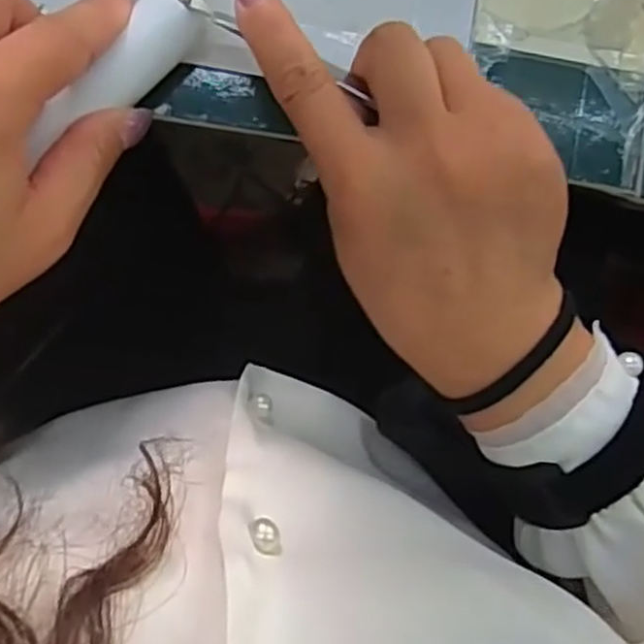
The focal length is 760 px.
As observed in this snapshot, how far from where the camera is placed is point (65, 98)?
0.26 meters

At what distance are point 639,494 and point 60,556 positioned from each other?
0.19 meters

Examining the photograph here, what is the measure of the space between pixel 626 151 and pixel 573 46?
0.05 m

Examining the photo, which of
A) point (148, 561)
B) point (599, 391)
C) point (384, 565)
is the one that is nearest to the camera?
point (148, 561)

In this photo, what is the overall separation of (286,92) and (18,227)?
0.09 metres

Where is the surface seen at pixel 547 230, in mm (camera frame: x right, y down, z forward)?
(75, -31, 246)

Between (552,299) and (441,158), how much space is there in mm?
69

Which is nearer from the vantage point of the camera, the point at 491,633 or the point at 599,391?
the point at 491,633

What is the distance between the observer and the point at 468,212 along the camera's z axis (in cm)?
22.8

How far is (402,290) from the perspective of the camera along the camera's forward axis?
0.24 m

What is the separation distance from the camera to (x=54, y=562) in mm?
203

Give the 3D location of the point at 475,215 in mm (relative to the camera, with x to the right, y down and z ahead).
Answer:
(48, -33, 229)

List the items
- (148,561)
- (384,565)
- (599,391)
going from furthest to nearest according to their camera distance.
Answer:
(599,391) > (384,565) > (148,561)

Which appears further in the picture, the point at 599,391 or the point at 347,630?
the point at 599,391

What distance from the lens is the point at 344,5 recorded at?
0.945ft

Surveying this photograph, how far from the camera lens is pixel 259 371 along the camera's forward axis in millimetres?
318

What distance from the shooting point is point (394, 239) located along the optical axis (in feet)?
0.75

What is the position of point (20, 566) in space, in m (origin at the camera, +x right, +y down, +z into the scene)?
(-0.070, 0.056, 0.200)

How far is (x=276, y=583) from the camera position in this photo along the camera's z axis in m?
0.22

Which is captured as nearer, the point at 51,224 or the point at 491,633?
the point at 491,633

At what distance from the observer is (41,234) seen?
9.40 inches

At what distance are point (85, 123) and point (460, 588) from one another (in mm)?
187

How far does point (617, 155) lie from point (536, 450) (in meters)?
0.13
